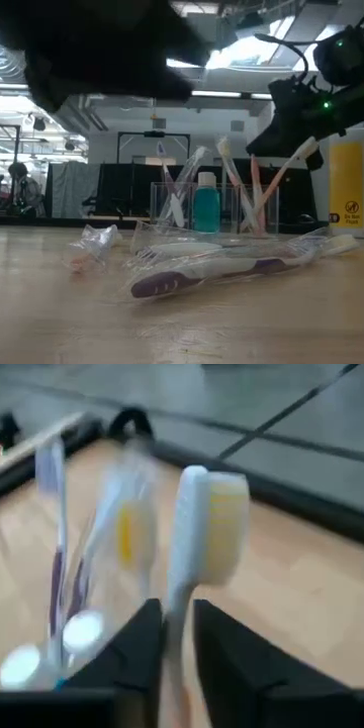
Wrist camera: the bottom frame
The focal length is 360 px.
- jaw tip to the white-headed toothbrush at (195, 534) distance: 3.1 centimeters
